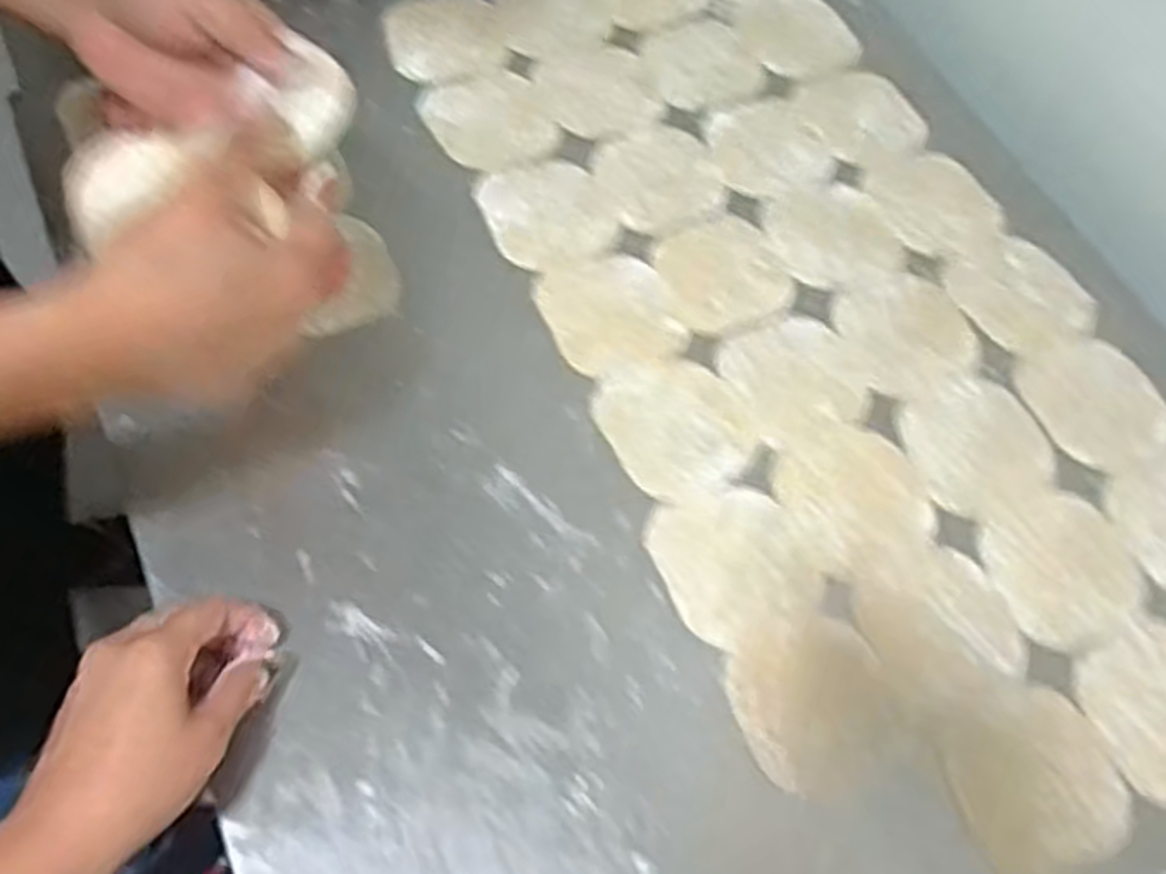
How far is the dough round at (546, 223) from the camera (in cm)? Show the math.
Edge pixels: (489, 230), (606, 199)
Actual size: about 7.7 cm
Size in pixels = sqrt((606 - 489)^2 + (230 - 199)^2) = 121 px
Focal length: about 1060 px
Depth = focal length * actual size / size in pixels = 1060 * 7.7 / 121 = 67.5 cm
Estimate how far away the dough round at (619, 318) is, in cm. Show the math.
Edge pixels: (534, 283), (689, 339)
Actual size: about 9.9 cm
Size in pixels = sqrt((689 - 534)^2 + (339 - 283)^2) = 165 px
Depth = focal length * actual size / size in pixels = 1060 * 9.9 / 165 = 63.6 cm
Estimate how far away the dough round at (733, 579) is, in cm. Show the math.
Edge pixels: (657, 506), (732, 650)
Actual size: about 8.5 cm
Size in pixels = sqrt((732 - 657)^2 + (650 - 506)^2) = 162 px
Depth = focal length * actual size / size in pixels = 1060 * 8.5 / 162 = 55.6 cm
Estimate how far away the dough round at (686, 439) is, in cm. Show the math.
Edge pixels: (638, 363), (718, 489)
Actual size: about 8.4 cm
Size in pixels = sqrt((718 - 638)^2 + (489 - 363)^2) = 149 px
Depth = focal length * actual size / size in pixels = 1060 * 8.4 / 149 = 59.8 cm
